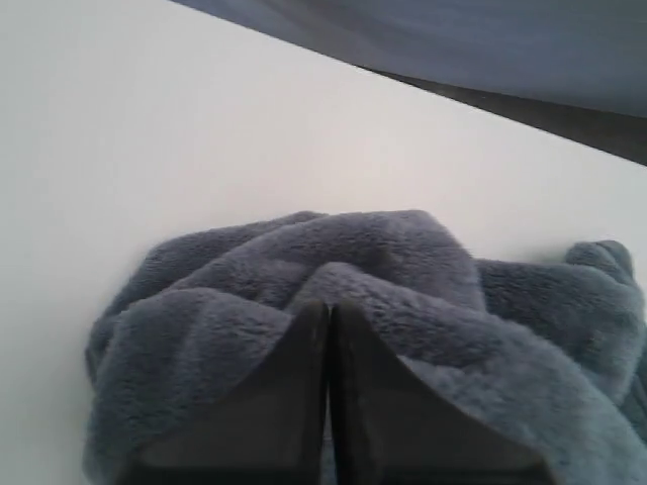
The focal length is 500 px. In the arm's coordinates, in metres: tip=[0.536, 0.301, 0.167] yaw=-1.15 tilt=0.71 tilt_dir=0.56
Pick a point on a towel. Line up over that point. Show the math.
Towel: pixel (533, 348)
Where the gripper would land: (355, 385)
Offset right in the image: about 0.057 m
Offset up in the image: about 0.006 m
Image right, in the arm's axes = (cos(yaw), sin(yaw)) = (cos(-1.15), sin(-1.15)) = (0.408, -0.913)
Image up, in the arm's axes = (-sin(yaw), cos(yaw)) = (0.913, 0.408)
Move = offset right * image right + offset up * image up = 0.057 * (0.408, -0.913) + 0.006 * (0.913, 0.408) = (0.029, -0.050) m
New position = tip + move = (0.536, 0.301) + (0.029, -0.050) = (0.565, 0.251) m
Length of the move = sqrt(0.029^2 + (-0.050)^2) = 0.058 m
Lined up before moving (within 0.02 m)? 0.058 >= 0.02, so no
